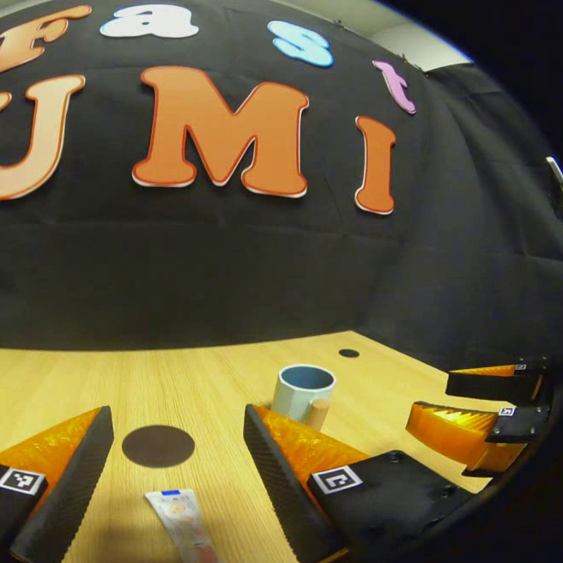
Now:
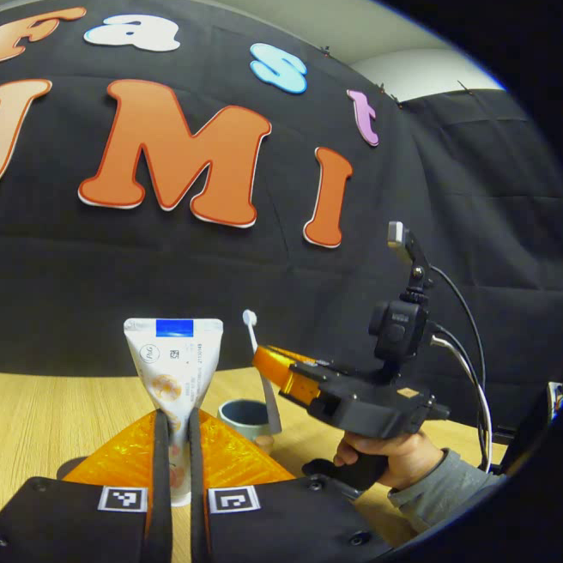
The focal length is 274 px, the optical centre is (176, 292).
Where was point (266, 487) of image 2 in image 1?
on the gripper
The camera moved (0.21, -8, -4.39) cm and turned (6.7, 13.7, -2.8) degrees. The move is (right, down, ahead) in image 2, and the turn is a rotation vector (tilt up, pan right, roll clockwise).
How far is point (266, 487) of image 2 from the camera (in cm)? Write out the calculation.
Same point in image 1: it moves with the camera, so can't triangulate
Depth by eye ≈ 6.0 cm
